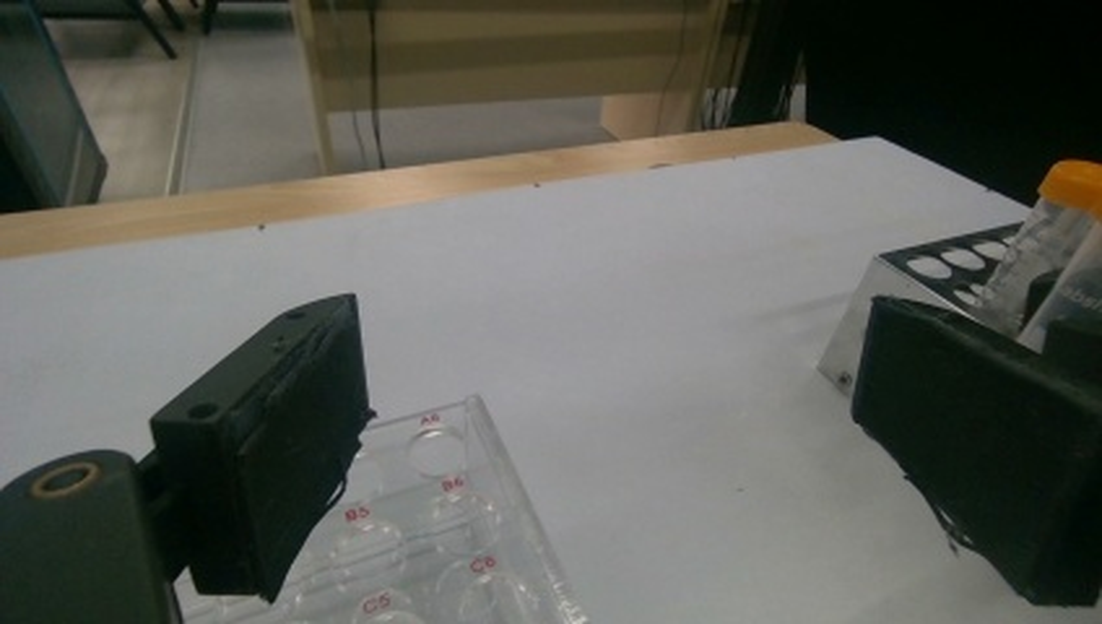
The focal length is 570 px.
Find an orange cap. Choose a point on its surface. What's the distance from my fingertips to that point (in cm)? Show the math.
Where the fingertips would meet: pixel (598, 349), depth ~ 11.4 cm
Orange cap: pixel (1069, 188), depth ~ 20.8 cm
Forward = object depth - fingertip depth = 20.8 - 11.4 = 9.4 cm
Right of the fingertips ~ 18.4 cm
Down from the fingertips ~ -5.3 cm
Total distance = sqrt(forward**2 + right**2 + down**2) = sqrt(9.4**2 + 18.4**2 + (-5.3)**2) = 21.3 cm
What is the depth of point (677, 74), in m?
1.734
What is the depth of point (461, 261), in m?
0.358
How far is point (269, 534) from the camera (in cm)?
7.0
